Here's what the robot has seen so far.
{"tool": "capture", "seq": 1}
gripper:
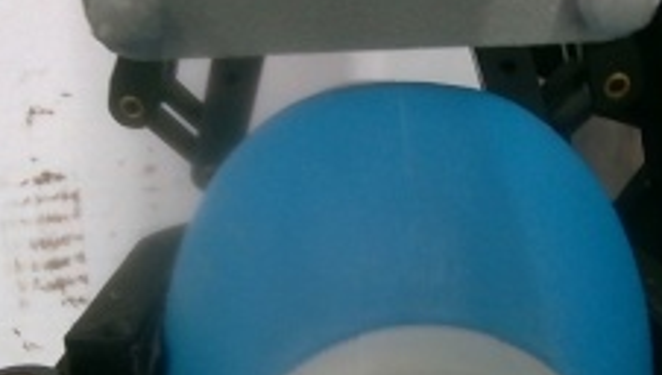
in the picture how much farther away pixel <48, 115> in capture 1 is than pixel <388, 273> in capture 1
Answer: 259 mm
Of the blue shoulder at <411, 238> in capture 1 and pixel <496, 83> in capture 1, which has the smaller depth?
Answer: the blue shoulder at <411, 238> in capture 1
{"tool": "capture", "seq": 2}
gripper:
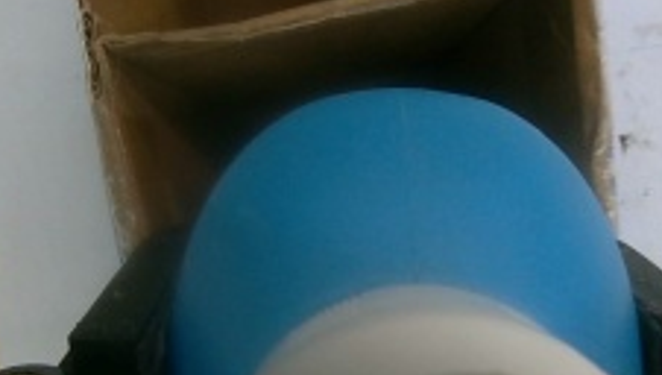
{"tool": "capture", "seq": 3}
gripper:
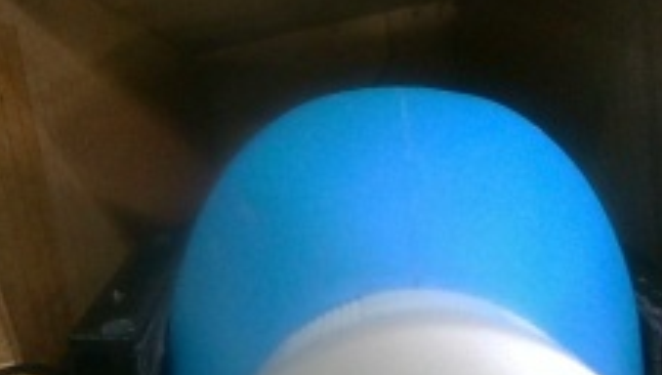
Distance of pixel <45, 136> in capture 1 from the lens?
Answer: 326 mm
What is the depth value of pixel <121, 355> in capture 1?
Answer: 70 mm
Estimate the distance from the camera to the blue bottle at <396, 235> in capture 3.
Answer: 71 mm
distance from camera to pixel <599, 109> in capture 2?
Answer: 125 mm
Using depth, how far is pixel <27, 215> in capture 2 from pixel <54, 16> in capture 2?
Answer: 93 mm
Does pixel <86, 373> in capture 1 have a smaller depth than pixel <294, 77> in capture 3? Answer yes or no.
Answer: yes
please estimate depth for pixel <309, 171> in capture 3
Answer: 76 mm
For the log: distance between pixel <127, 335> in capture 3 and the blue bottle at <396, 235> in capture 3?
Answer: 32 mm
